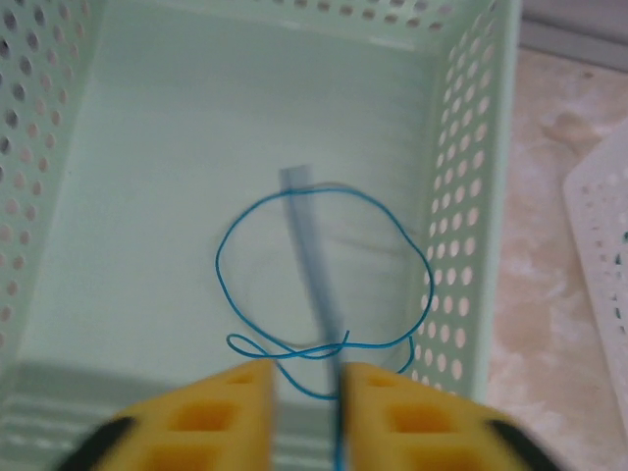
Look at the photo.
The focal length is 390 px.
Depth estimate for the basket at (471, 147), please. Use a full sentence.

The z-distance from the camera to the basket at (471, 147) is 203 millimetres.

Has the surface at (103, 409) got more than 120 millimetres of space between it and the camera?

Yes

how far away is the surface at (290, 306) from the camera in this shot
Use a full sentence.

The camera is separated from the surface at (290, 306) by 243 millimetres.

Kindly provide the distance between the surface at (34, 45) and the surface at (76, 155). Use a full sentence.

The vector from the surface at (34, 45) to the surface at (76, 155) has a length of 65 millimetres.

Q: distance between the surface at (290, 306) and the basket at (471, 147)? Use a full sentence.

The straight-line distance between the surface at (290, 306) and the basket at (471, 147) is 139 millimetres.

What's the distance to the surface at (409, 155) from the camera position? Use a full sentence.

The distance between the lens and the surface at (409, 155) is 260 millimetres.

